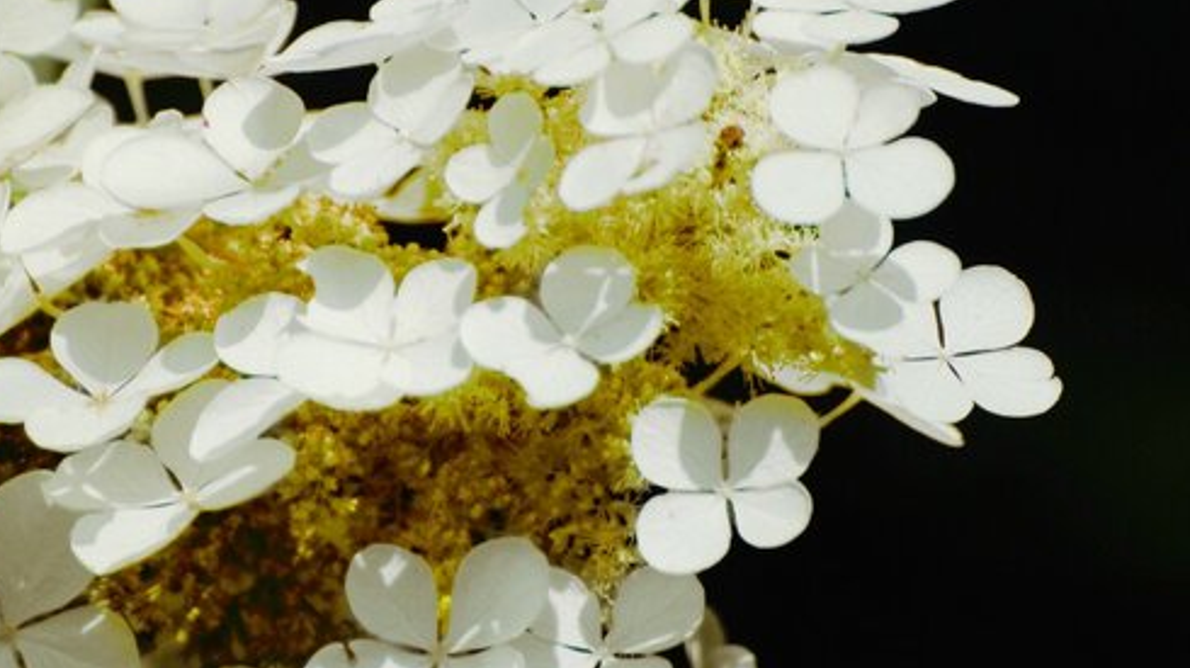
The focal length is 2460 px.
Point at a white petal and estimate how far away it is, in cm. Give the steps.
Location: (25, 550)
Edge pixels: (8, 482), (42, 613)
Size in pixels = √((42 − 8)² + (613 − 482)²) = 135 px
True size ≈ 1.8 cm
Depth = focal length × true size ÷ size in pixels = 2460 × 1.8 ÷ 135 = 32.8 cm
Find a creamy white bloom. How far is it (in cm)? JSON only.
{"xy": [3, 623], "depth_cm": 32.3}
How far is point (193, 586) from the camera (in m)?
0.339
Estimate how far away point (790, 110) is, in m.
0.313
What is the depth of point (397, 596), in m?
0.313
